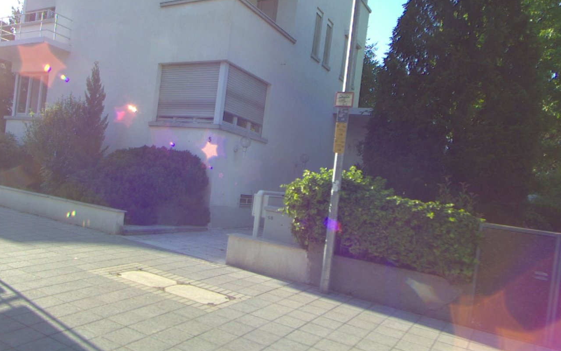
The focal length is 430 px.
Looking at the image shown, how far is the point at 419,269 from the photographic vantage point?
561 centimetres

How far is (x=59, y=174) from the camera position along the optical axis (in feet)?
39.4

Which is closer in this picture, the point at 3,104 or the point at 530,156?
the point at 530,156

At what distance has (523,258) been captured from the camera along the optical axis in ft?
16.9

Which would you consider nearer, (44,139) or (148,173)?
(148,173)

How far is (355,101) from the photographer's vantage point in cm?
592

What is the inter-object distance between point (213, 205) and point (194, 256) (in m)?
3.85

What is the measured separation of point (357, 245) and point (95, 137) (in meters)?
8.57

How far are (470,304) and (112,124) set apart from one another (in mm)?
11070

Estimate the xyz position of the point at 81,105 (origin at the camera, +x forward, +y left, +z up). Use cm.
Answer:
(1259, 595, 201)

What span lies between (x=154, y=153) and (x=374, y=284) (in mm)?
6730

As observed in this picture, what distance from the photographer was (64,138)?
11.7 meters

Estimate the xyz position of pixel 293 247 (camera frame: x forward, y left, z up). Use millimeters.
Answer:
(6684, -193, -1076)

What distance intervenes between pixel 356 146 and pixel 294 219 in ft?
44.3

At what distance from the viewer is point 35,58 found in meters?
15.1

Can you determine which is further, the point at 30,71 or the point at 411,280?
the point at 30,71

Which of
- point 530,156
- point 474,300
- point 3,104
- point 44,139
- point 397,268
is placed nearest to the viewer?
point 474,300

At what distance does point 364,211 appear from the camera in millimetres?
5910

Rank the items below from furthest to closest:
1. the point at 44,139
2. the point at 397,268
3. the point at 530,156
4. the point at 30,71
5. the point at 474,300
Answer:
1. the point at 30,71
2. the point at 44,139
3. the point at 530,156
4. the point at 397,268
5. the point at 474,300

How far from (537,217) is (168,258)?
19.4m

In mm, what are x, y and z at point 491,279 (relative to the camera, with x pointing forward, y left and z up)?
(5285, -2499, -1200)

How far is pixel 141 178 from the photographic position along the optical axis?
31.4 feet

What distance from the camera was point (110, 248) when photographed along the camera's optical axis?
7.03 metres
